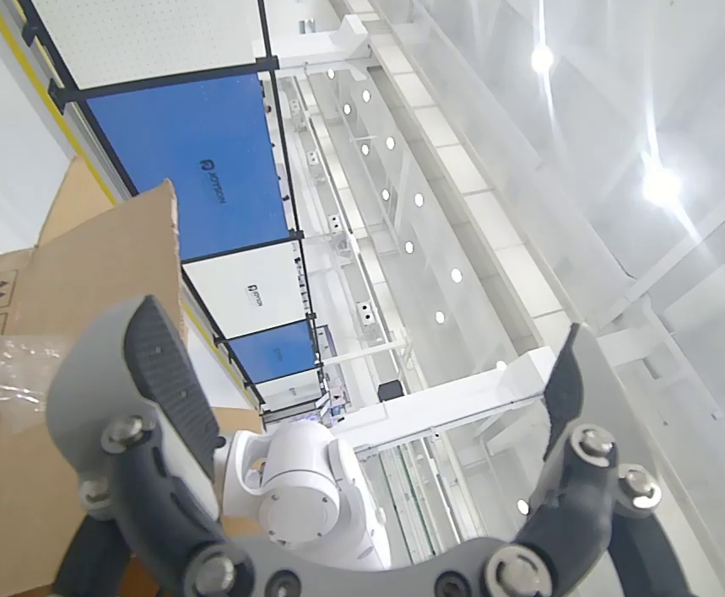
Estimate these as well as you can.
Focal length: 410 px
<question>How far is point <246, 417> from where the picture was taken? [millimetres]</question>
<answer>about 595mm</answer>
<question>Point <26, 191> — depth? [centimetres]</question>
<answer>about 164.9cm</answer>
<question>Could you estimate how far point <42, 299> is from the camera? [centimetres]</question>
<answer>about 25.4cm</answer>
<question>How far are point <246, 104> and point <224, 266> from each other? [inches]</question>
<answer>about 59.2in</answer>
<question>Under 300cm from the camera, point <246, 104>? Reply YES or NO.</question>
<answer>YES</answer>
